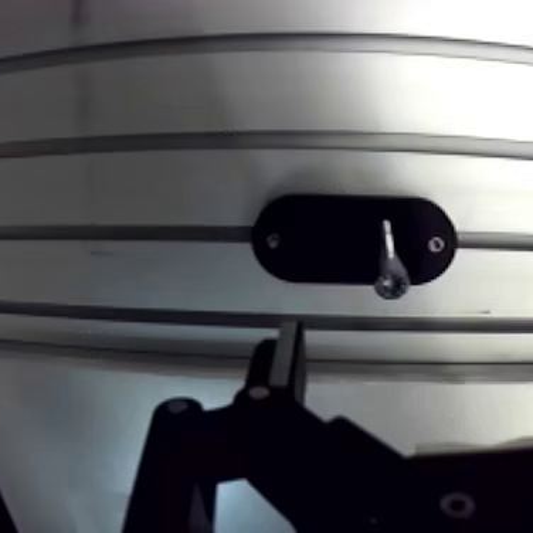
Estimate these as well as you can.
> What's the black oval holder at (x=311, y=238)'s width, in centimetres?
4.4cm.
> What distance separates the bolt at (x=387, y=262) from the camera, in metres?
0.239m.
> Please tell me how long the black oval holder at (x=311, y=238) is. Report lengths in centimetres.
10.4cm.
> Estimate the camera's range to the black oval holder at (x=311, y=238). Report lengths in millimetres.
265mm.
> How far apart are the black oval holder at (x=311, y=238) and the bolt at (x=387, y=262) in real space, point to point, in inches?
1.8in.
